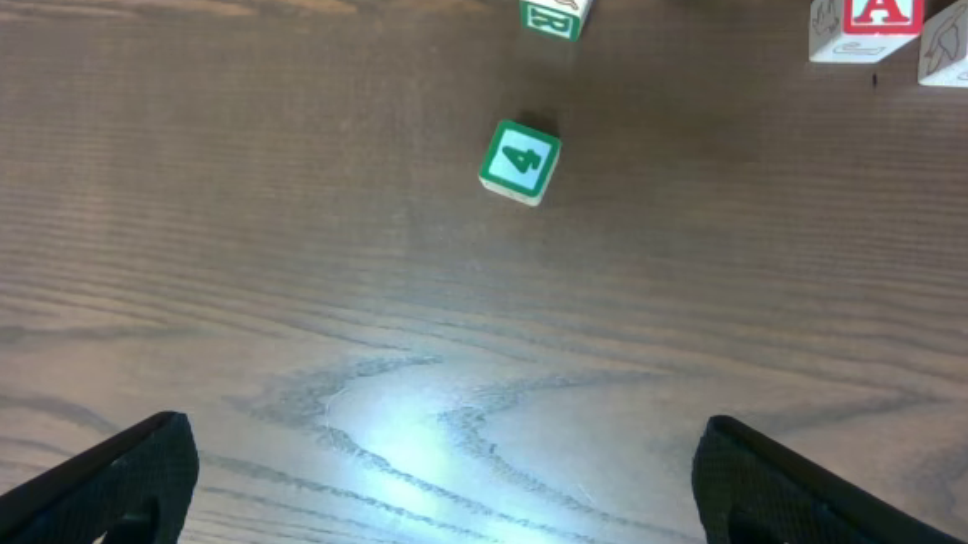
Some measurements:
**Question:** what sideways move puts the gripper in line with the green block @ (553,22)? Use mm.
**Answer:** 55 mm to the right

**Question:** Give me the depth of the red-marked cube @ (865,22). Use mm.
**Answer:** 225 mm

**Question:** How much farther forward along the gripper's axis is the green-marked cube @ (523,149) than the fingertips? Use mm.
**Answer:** 172 mm

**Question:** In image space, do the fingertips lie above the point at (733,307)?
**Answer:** no

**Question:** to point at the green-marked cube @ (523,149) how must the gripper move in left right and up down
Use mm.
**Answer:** 38 mm to the right, 4 mm up

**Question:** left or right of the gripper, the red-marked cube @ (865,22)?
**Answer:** right

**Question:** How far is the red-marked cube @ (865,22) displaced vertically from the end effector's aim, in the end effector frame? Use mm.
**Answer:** 59 mm up

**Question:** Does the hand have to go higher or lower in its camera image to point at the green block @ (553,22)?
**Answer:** up

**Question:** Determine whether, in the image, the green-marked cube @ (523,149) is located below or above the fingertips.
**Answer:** above

